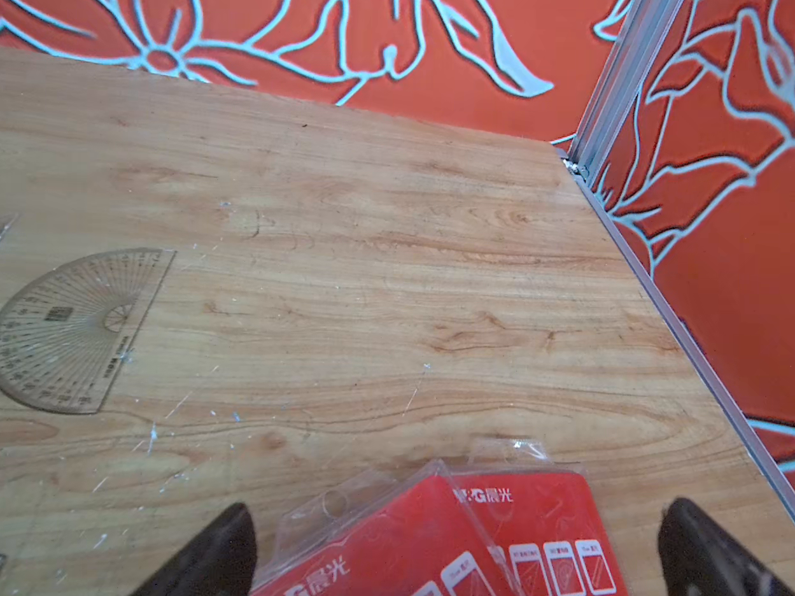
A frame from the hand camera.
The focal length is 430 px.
<question>Quick one: fingertip distance to the ruler set pouch at (382,587)? Tell me briefly.</question>
<answer>Approximately 2.8 in.</answer>
